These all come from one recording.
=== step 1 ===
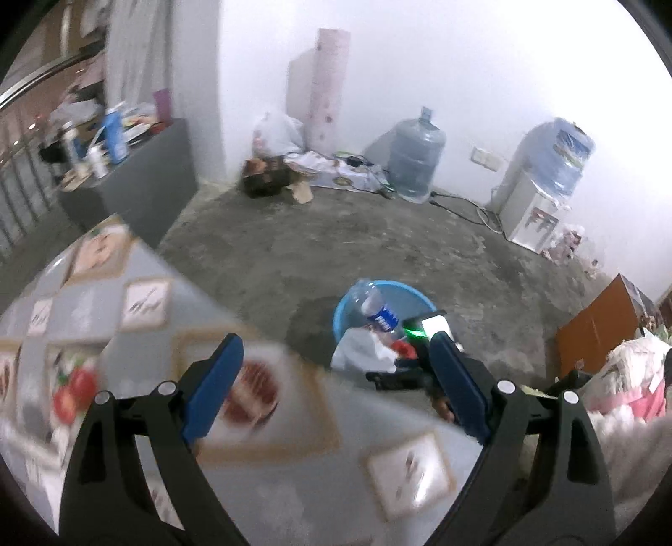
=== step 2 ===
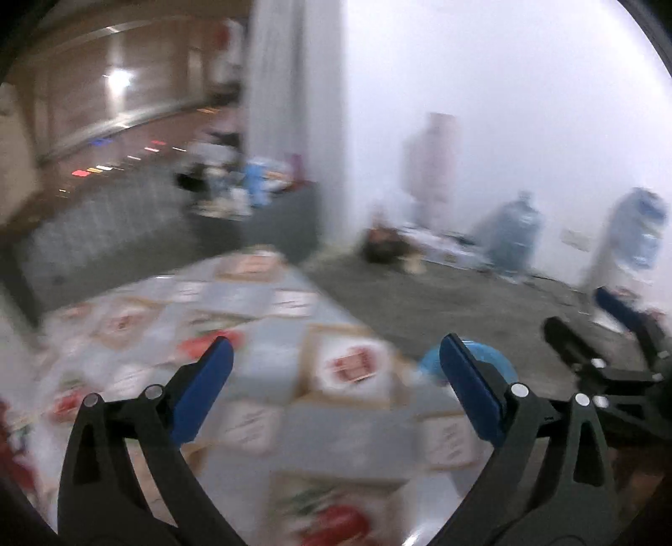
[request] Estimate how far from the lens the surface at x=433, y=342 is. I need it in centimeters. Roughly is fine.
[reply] 91
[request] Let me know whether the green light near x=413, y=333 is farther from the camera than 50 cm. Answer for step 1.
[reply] Nope.
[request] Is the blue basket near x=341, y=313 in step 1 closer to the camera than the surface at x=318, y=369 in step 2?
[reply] Nope.
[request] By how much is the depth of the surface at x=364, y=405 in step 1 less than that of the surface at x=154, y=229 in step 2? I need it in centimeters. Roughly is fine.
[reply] 169
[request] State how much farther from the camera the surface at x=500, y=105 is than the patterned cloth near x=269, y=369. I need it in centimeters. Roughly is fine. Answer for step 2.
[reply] 71
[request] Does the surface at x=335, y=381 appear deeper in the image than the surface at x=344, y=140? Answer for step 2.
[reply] Nope.
